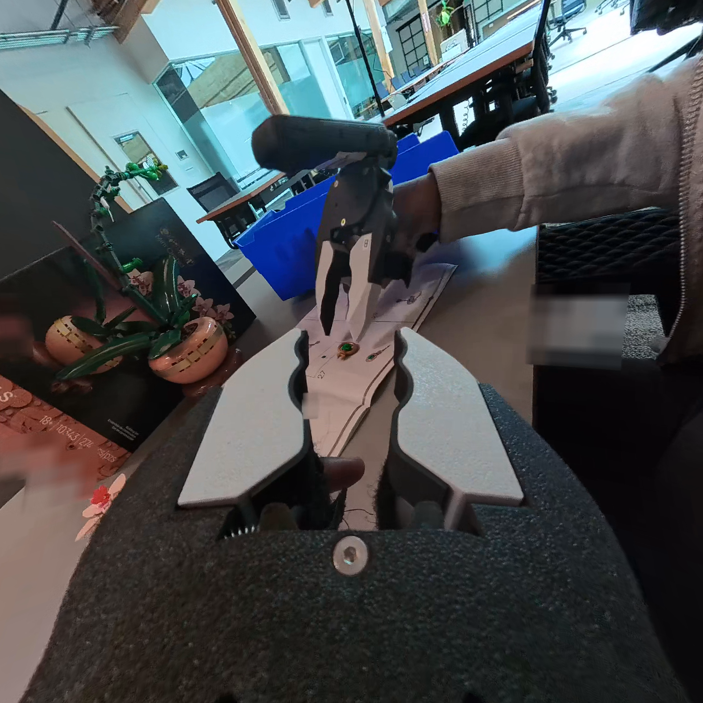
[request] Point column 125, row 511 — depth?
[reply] 61mm
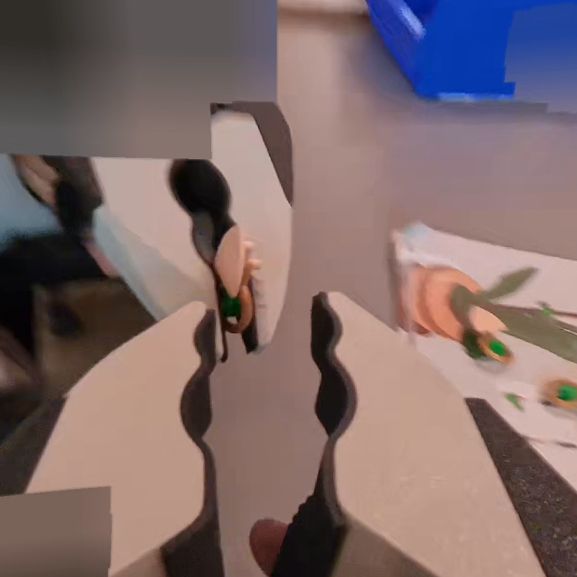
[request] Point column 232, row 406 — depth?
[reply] 235mm
